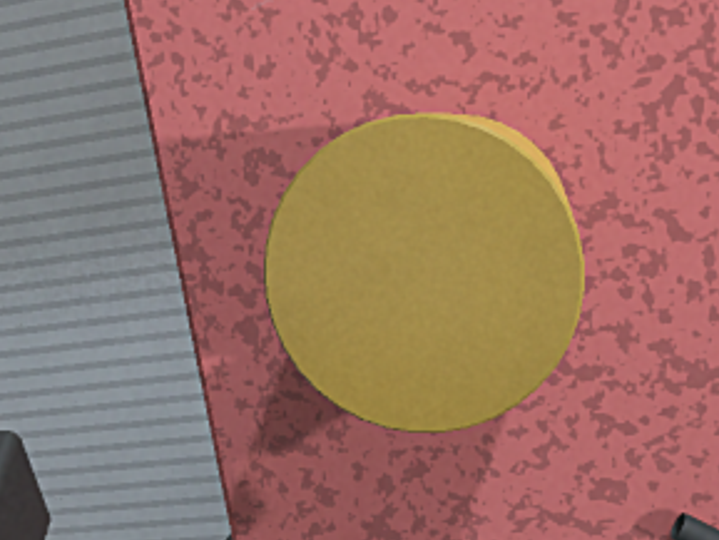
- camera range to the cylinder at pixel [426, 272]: 5.1 in
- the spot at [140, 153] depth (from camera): 41.6 in
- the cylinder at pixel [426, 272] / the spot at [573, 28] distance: 2.9 in
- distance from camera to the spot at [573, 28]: 7.0 in
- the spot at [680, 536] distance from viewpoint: 7.1 in
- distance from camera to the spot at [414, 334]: 5.1 in
